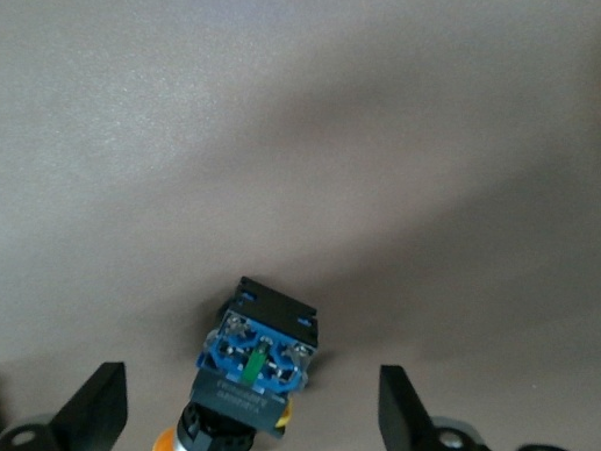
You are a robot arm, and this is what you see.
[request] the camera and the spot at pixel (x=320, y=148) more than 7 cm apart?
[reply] yes
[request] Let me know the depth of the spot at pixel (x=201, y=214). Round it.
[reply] That's 17 cm.
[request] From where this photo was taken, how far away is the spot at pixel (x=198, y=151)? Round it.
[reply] Maybe 16 cm.
